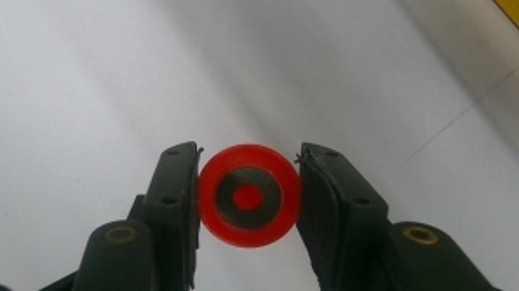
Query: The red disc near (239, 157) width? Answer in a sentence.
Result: A grasp on the red disc near (239, 157) requires a jaw opening of about 23 millimetres.
